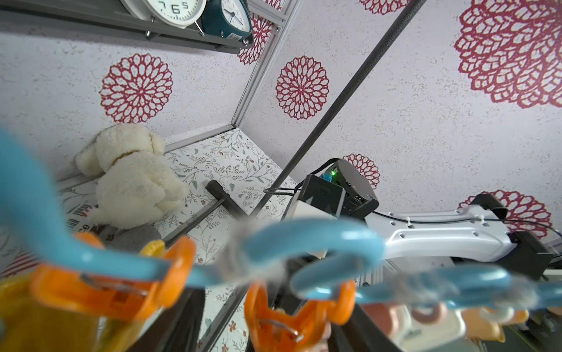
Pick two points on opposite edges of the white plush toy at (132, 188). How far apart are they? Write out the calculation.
True size ≈ 22.5 cm
Endpoints: (104, 130), (149, 222)
Apparent size = sqrt((149 - 104)^2 + (222 - 130)^2) = 102 px
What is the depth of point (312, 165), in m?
0.86
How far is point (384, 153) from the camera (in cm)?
70.9
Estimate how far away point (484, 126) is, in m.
0.56
